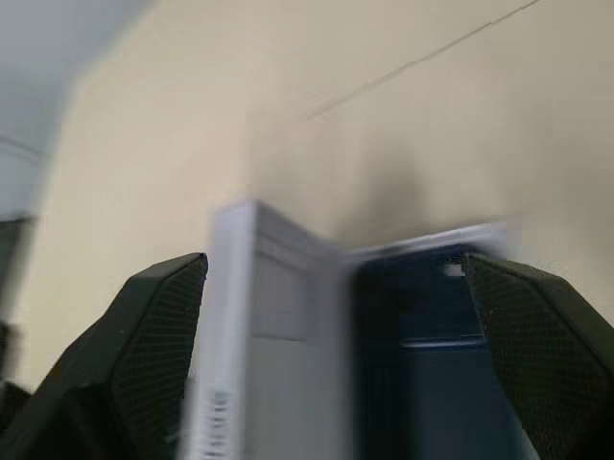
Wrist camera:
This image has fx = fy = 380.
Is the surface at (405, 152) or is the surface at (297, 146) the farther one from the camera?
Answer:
The surface at (297, 146)
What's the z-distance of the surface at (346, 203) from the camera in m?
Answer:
0.221 m
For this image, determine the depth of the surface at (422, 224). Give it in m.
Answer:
0.186 m
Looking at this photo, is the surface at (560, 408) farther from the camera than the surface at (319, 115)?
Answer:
No
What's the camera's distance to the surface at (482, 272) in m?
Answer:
0.093 m
